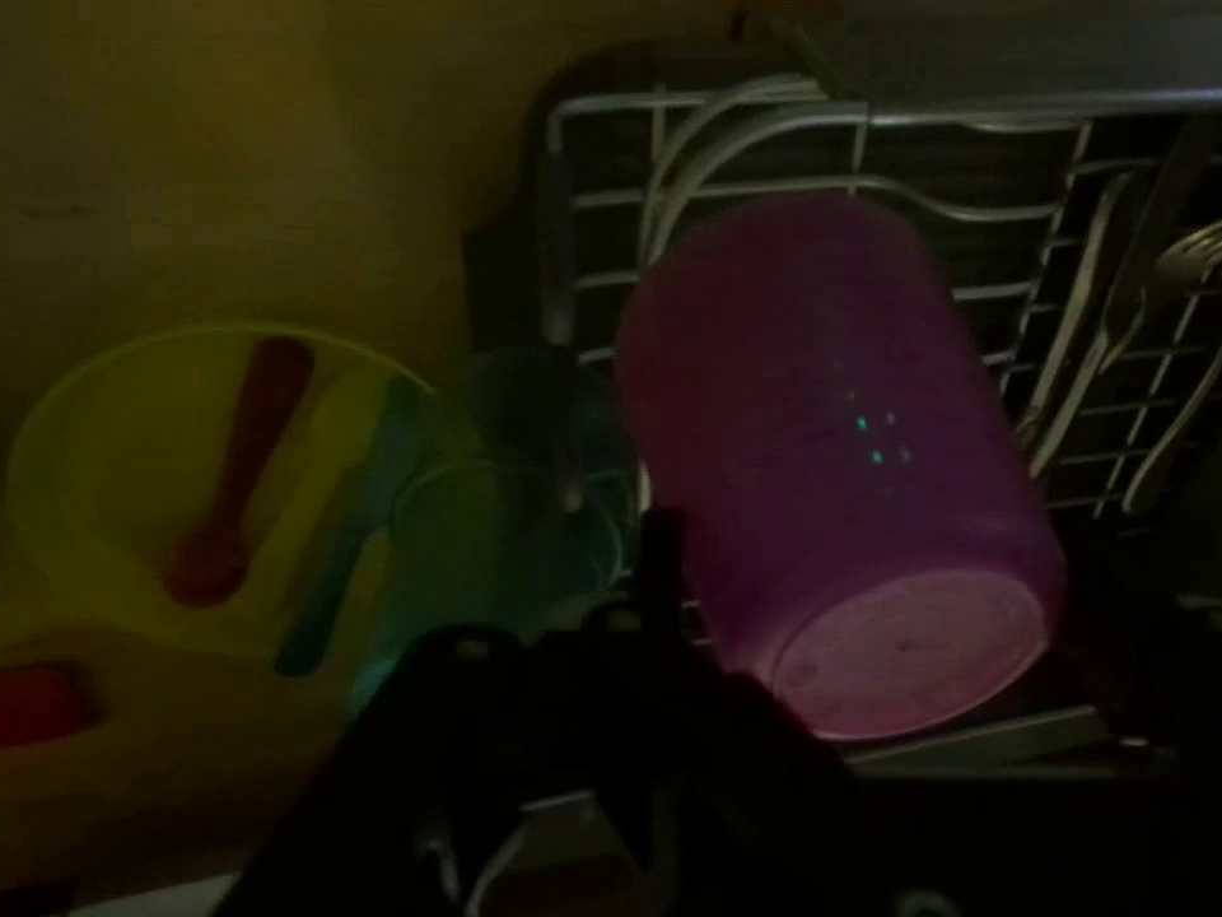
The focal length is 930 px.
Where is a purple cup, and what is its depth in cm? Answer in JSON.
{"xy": [814, 409], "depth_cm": 15.1}
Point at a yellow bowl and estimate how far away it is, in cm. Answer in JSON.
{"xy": [124, 434], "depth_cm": 37.4}
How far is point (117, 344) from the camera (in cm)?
35.2
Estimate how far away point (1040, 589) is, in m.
0.146
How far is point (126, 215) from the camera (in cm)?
32.4
